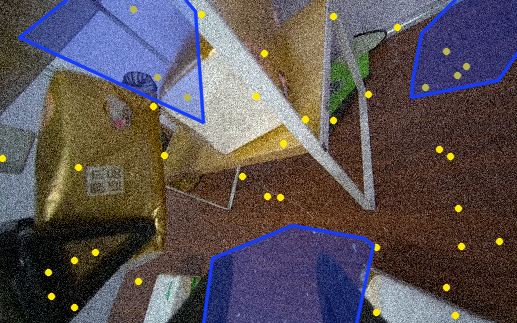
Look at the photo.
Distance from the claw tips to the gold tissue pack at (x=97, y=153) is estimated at 0.158 m.
